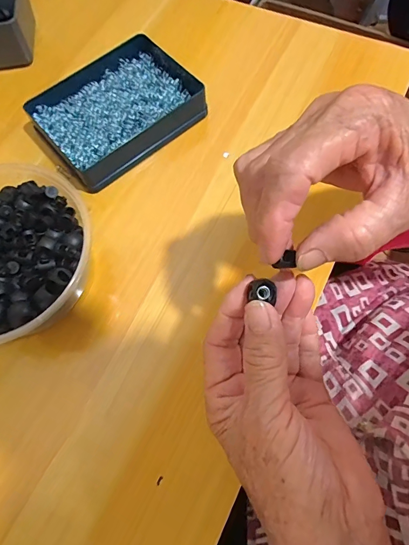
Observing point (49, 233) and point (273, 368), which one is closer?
point (273, 368)

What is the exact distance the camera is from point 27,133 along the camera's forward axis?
1.222ft

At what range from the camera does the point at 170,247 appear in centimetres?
31.8

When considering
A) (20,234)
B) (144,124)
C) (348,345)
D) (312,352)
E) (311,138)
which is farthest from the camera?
(144,124)

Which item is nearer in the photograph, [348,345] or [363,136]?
[363,136]

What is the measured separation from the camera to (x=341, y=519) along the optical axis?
0.521ft

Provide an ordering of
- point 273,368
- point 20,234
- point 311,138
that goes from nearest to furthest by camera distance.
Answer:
point 311,138 < point 273,368 < point 20,234

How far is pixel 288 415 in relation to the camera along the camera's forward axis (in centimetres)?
17.0

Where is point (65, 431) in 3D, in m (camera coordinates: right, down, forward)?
(-0.106, 0.121, 0.277)

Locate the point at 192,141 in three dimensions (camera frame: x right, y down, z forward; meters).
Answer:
(-0.012, -0.132, 0.364)

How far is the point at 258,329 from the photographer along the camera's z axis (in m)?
0.185

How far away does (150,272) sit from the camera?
31.4 centimetres

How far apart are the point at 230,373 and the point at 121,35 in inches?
17.46

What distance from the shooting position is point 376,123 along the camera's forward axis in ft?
0.505

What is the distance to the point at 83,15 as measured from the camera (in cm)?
45.2

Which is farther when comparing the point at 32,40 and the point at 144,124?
the point at 32,40

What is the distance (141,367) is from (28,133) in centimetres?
26.6

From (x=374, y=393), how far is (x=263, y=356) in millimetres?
137

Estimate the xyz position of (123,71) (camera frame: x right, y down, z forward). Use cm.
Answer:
(-8.3, -20.7, 37.4)

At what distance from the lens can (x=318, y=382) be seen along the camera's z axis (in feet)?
0.728

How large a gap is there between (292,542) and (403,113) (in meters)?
0.193

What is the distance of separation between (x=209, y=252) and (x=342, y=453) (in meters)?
0.180

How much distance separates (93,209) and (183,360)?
0.162 meters
